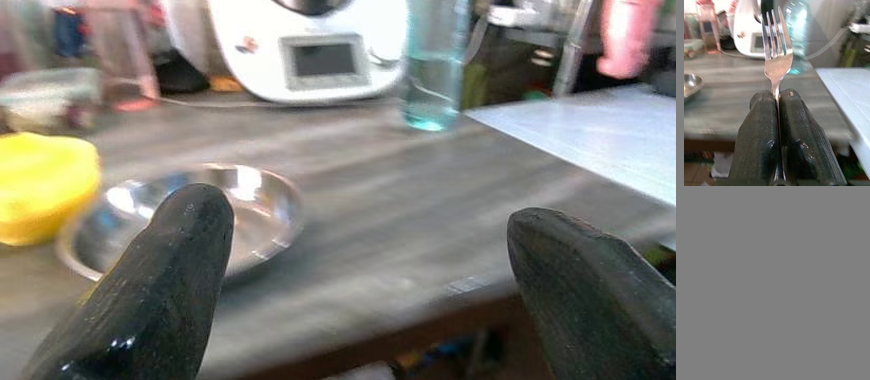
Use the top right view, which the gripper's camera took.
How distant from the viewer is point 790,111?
71mm

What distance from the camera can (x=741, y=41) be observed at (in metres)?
0.598

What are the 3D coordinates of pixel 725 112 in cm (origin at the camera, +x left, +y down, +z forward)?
(10.1, 3.8, 30.1)

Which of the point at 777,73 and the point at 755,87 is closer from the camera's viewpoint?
the point at 777,73

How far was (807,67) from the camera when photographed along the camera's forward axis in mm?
524

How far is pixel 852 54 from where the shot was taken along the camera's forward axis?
72.8cm

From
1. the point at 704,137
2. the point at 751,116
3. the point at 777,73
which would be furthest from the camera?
the point at 704,137

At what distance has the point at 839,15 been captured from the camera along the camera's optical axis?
0.821 metres

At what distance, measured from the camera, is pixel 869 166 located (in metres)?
0.230

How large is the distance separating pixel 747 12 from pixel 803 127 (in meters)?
0.671

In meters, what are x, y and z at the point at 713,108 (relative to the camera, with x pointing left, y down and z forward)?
(0.131, 0.031, 0.312)

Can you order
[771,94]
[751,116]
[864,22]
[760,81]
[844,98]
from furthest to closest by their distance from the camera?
[864,22], [760,81], [844,98], [771,94], [751,116]

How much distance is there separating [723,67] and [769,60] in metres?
0.458

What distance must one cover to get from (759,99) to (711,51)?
722mm

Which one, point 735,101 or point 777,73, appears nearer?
point 777,73

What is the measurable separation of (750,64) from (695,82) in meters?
0.229

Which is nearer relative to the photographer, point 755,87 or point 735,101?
point 735,101

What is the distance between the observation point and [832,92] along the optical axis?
38.3 centimetres

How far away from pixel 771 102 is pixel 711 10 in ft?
2.346

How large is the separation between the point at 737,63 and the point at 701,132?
36.6 centimetres

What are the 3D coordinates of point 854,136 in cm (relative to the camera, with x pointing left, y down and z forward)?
(-12.1, 6.8, 25.5)

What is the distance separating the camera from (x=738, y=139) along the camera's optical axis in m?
0.062

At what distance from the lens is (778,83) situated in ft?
0.355
